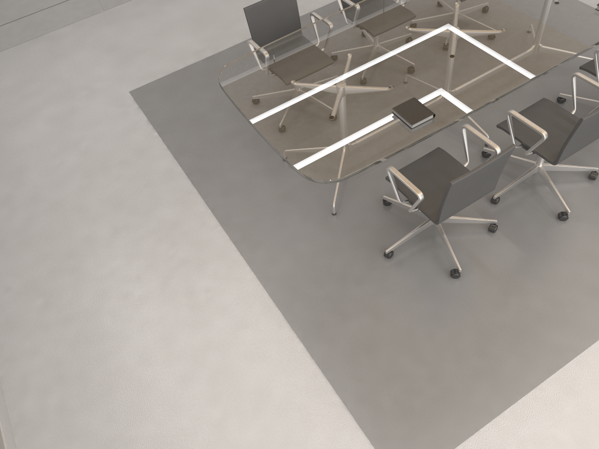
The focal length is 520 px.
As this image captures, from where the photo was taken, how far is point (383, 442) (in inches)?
100

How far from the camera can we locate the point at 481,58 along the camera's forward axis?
317 cm

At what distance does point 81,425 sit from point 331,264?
65.5 inches

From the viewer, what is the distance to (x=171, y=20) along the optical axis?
527 cm

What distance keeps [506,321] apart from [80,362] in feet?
7.98

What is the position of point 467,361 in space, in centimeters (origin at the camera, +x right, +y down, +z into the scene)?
(89, 73, 276)

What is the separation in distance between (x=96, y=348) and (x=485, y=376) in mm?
2193

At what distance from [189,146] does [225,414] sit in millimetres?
2135

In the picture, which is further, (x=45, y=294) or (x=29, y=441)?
(x=45, y=294)

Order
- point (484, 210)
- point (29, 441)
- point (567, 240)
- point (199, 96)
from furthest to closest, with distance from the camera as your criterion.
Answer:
point (199, 96), point (484, 210), point (567, 240), point (29, 441)

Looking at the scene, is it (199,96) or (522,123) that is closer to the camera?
(522,123)

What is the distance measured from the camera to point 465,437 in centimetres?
252

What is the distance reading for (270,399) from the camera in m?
2.75

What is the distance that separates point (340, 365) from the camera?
2819mm

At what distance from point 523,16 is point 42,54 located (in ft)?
14.4

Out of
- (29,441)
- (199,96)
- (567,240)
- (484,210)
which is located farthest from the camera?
(199,96)

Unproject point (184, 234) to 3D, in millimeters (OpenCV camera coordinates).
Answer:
(-780, 65, 3519)

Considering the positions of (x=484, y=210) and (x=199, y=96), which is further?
(x=199, y=96)

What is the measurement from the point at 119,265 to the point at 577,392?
2.77 metres

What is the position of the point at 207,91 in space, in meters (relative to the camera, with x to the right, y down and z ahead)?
(-0.79, -1.15, 4.46)

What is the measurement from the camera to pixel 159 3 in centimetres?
551

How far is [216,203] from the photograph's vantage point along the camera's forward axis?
3.65 meters

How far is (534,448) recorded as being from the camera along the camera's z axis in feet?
8.09
